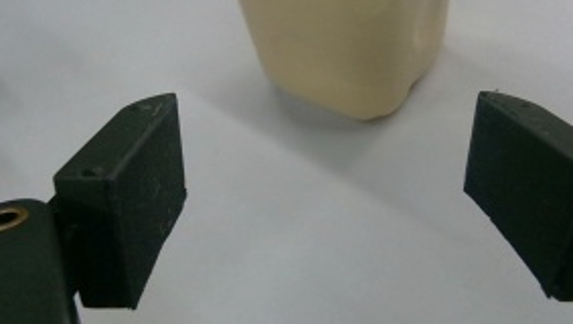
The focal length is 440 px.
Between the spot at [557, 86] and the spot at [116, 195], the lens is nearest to the spot at [116, 195].
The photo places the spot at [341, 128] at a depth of nine inches.
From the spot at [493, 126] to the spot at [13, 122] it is eleven inches.
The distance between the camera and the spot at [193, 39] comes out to twelve inches.
